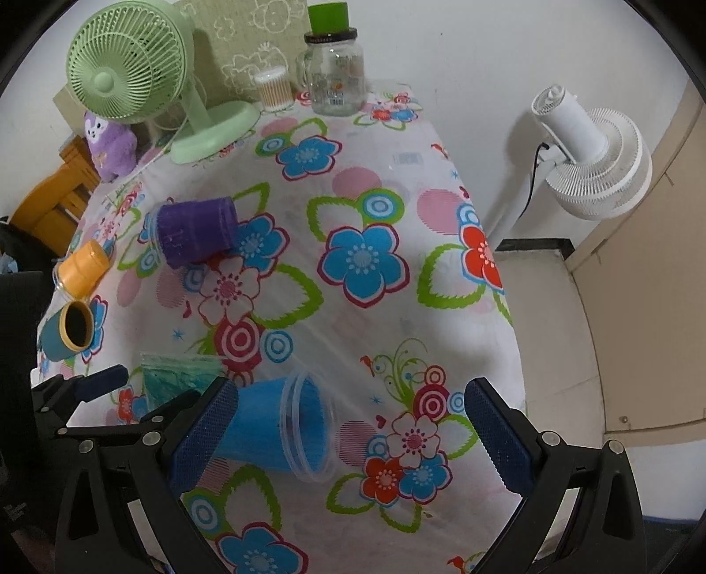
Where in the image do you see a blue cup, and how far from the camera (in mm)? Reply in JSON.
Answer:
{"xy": [283, 428], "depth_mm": 131}

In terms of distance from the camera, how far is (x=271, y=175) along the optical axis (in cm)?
30.1

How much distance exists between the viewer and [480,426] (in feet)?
0.309

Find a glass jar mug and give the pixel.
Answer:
[336,75]

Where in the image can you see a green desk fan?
(133,84)

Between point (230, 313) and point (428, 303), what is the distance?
178mm

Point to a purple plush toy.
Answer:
(110, 146)

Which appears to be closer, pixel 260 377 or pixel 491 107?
pixel 260 377

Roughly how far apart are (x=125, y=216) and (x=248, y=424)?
1.378 feet

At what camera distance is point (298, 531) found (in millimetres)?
159

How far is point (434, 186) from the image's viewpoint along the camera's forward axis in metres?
0.275

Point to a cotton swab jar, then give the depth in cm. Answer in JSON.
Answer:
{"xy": [274, 88], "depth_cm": 33.2}

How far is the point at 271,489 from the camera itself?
0.573ft

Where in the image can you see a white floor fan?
(591, 159)

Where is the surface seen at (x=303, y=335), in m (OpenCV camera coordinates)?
(-0.039, 0.028, 0.222)

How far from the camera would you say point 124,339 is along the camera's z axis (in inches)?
9.19

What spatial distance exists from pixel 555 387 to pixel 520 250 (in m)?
0.633

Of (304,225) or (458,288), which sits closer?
(458,288)

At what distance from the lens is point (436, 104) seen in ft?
1.475

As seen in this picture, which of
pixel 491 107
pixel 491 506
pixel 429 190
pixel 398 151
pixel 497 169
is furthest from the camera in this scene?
pixel 497 169

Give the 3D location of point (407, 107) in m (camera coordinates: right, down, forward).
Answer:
(0.091, -0.315, 0.350)

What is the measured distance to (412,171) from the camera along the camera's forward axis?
0.941ft

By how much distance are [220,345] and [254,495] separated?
0.137 m
